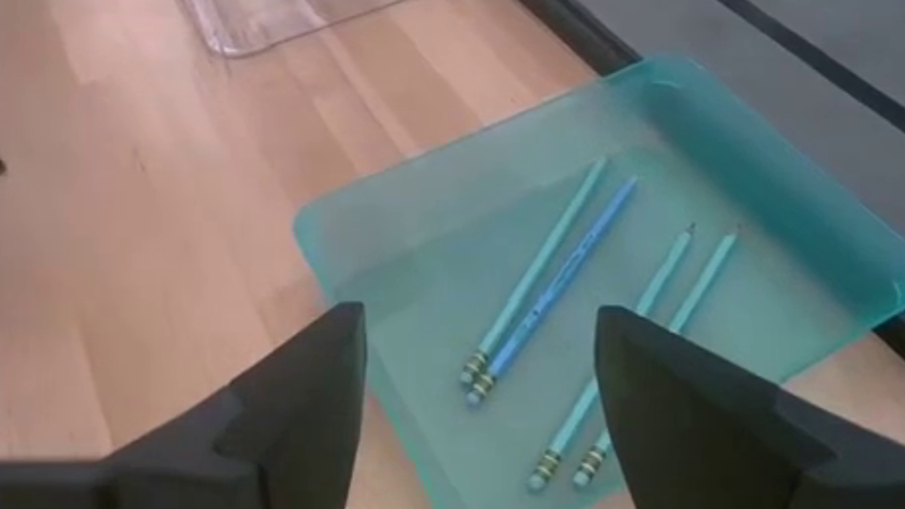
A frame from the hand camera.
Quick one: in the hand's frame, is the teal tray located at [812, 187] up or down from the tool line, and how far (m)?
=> 0.034 down
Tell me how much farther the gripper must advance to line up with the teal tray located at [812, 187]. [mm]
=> 231
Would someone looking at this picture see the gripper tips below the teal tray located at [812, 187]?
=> yes
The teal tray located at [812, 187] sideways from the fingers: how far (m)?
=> 0.199 to the right
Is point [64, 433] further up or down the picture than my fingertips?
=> down
